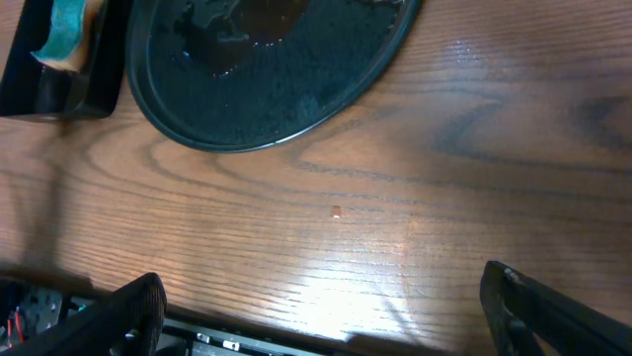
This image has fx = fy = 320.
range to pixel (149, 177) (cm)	37.2
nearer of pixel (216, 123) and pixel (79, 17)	pixel (216, 123)
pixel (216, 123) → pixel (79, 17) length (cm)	28.9
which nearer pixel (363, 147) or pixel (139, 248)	pixel (363, 147)
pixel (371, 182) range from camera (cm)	27.9
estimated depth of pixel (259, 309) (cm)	29.4
